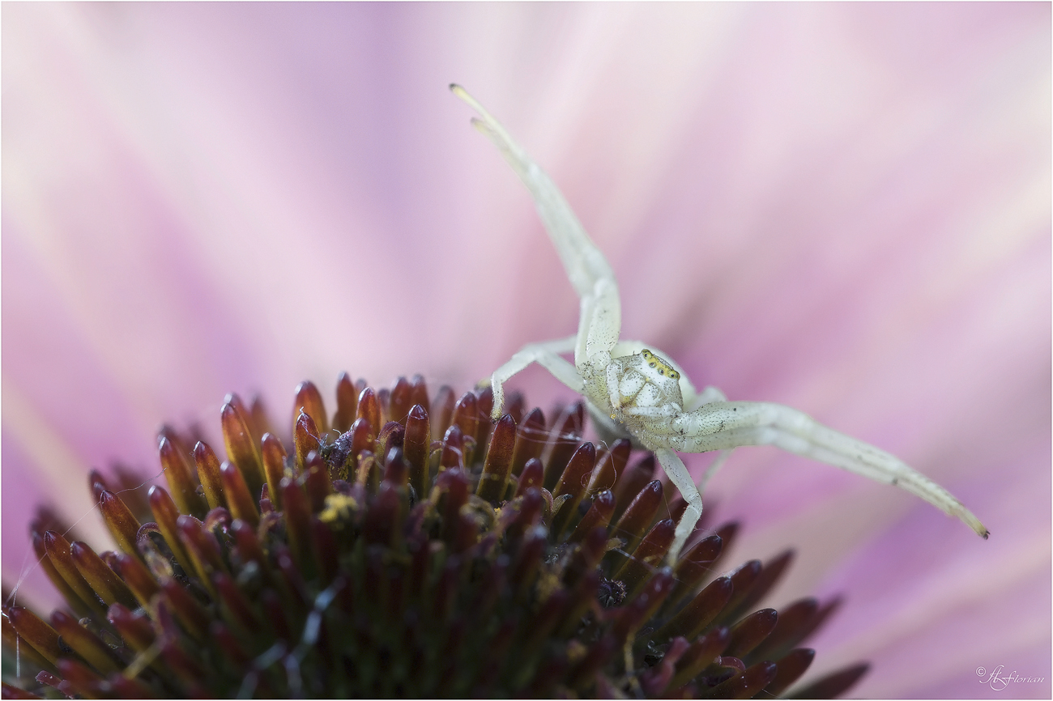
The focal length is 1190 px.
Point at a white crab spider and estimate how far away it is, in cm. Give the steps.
Location: (660, 383)
Edges: (454, 93), (985, 535)
Size in pixels = √((985 - 454)² + (535 - 93)²) = 691 px
Physical size ≈ 2.0 cm
Depth = focal length · physical size / size in pixels = 1190 · 2.0 / 691 = 3.4 cm
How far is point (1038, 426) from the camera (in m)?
0.043
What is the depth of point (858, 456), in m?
0.031
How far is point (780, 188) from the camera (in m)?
0.047
